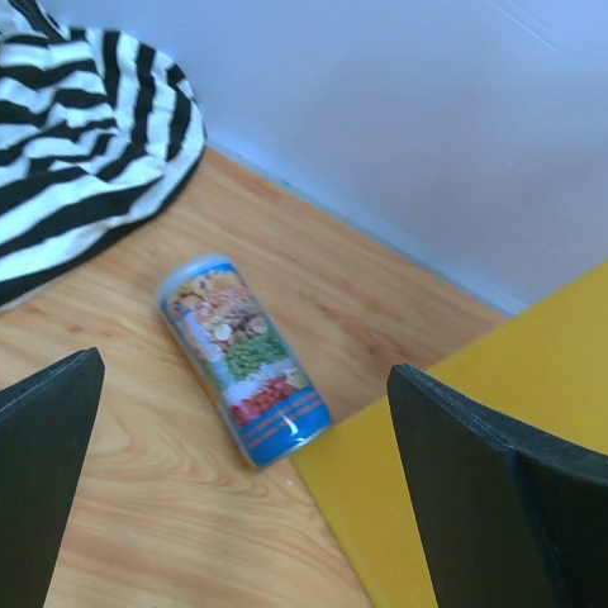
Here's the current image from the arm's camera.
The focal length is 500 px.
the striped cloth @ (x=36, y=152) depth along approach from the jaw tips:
260 mm
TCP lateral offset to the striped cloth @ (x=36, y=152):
left by 171 mm
